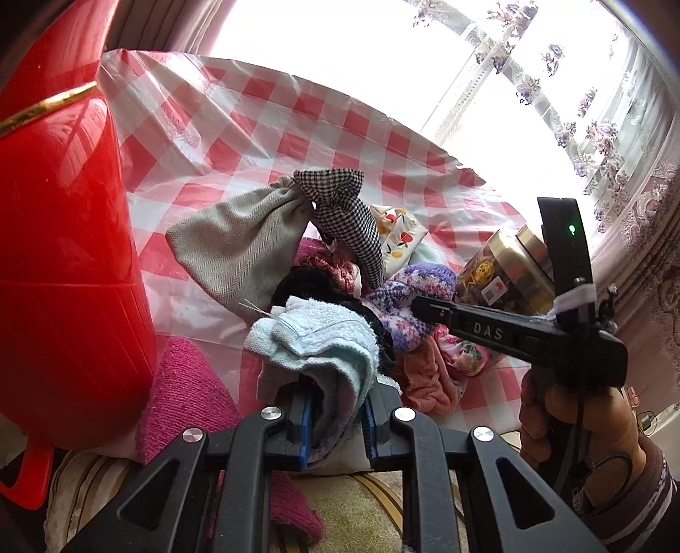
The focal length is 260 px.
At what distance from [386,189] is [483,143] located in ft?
1.496

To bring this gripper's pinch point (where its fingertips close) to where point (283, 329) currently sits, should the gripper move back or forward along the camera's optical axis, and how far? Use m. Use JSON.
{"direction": "back", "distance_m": 0.040}

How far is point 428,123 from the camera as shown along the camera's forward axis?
57.3 centimetres

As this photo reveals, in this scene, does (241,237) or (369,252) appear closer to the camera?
(241,237)

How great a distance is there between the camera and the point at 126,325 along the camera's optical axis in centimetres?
8.8

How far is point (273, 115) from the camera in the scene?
16.65 inches

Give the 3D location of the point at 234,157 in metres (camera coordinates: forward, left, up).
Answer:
(0.364, 0.164, 0.222)

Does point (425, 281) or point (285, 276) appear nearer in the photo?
point (285, 276)

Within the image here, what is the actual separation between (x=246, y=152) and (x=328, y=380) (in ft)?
1.405

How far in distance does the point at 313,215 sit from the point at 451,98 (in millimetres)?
635

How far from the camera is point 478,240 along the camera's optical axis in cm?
49.8

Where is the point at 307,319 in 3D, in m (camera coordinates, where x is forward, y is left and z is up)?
(0.101, 0.011, -0.010)

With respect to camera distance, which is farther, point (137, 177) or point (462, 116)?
point (462, 116)

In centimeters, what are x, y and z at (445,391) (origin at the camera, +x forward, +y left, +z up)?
(22.5, -10.7, -9.5)

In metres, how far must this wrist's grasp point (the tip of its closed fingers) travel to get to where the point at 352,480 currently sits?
0.104

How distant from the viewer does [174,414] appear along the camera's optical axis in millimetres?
90

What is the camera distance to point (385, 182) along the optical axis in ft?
1.727

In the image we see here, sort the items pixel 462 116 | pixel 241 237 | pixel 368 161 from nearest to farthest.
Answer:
pixel 241 237 → pixel 368 161 → pixel 462 116

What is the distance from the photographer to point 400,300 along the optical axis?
24.1 cm

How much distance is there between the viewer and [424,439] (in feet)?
0.210

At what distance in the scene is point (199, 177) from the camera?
0.308 m

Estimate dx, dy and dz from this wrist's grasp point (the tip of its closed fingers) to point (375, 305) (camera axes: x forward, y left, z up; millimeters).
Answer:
(120, -39, 24)

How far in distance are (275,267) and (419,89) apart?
0.619 metres

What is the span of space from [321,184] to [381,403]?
176mm

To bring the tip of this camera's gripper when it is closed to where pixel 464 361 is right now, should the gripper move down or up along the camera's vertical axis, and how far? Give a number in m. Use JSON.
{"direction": "down", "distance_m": 0.033}

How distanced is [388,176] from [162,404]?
1.871ft

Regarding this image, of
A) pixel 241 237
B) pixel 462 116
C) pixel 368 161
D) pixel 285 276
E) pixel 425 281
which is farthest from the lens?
pixel 462 116
